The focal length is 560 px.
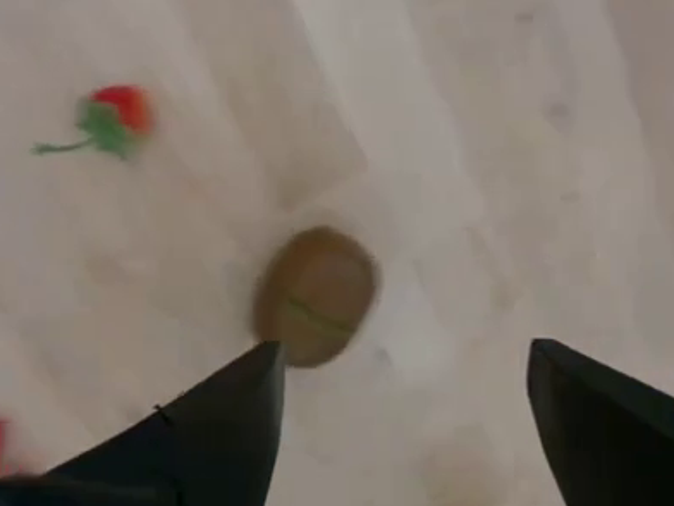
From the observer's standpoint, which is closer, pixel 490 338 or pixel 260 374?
pixel 260 374

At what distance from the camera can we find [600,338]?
32.3 cm

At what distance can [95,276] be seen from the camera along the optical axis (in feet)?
0.92

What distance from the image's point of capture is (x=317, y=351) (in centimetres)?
26.3

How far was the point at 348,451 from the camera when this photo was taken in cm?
32.0

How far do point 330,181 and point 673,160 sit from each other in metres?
0.19

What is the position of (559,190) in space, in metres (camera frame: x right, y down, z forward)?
(0.120, -0.034, 0.300)

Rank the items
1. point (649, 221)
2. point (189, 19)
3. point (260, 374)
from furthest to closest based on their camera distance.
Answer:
point (649, 221), point (189, 19), point (260, 374)

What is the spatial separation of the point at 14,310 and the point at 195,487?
0.26m

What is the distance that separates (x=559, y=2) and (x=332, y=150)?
13.5 cm

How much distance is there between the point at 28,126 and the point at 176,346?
0.410 ft

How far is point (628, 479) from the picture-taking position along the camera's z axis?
72 mm

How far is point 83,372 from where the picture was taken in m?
0.29

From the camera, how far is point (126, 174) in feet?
0.89

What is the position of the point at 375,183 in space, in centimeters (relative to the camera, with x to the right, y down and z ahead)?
(2.0, -3.5, 28.6)

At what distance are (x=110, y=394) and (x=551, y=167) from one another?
0.26 meters

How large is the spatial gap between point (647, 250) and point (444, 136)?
13.9 cm

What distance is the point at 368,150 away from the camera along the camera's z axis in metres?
0.28

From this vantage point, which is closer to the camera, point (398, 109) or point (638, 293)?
point (398, 109)

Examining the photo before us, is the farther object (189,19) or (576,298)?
(576,298)

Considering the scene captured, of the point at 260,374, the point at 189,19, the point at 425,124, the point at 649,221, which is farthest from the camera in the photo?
the point at 649,221

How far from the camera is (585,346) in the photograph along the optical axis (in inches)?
12.73

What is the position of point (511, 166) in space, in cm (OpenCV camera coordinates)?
(9.2, -4.6, 29.3)
